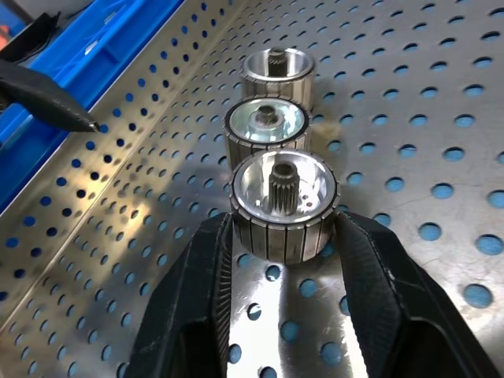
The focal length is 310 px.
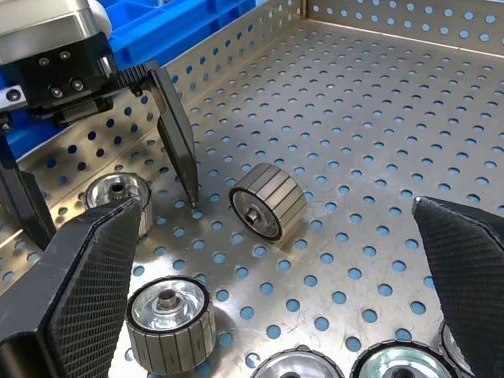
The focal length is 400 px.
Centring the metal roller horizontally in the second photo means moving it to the right.
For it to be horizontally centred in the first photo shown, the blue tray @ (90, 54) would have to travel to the right.
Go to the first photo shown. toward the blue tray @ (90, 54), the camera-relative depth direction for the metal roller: farther
